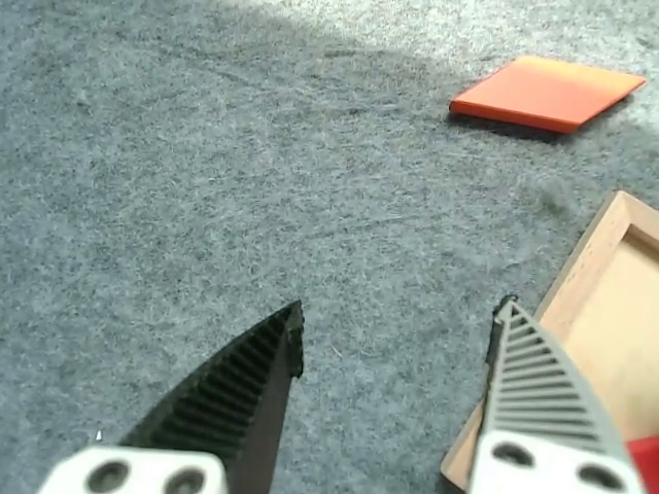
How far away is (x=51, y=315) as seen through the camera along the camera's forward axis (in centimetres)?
17.6

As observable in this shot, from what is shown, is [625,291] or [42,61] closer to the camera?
[625,291]

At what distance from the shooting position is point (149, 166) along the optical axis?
185 mm

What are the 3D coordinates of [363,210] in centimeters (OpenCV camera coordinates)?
(1.4, -1.4, 18.0)

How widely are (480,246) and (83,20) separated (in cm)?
18.9

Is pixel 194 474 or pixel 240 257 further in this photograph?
pixel 240 257

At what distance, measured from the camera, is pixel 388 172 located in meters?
0.182

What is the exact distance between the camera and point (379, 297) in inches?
6.85

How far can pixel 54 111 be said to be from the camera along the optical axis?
0.190 m

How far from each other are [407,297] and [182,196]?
9.5 centimetres

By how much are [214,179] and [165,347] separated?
67mm

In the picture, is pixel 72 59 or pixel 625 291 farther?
pixel 72 59

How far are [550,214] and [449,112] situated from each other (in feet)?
0.183

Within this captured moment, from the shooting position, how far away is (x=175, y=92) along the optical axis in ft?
0.626

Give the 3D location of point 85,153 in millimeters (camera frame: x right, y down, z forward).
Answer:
(-97, -38, 187)

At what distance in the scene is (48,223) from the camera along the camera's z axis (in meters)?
0.182

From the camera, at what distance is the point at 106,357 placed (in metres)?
0.173

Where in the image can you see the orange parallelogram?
(547, 92)
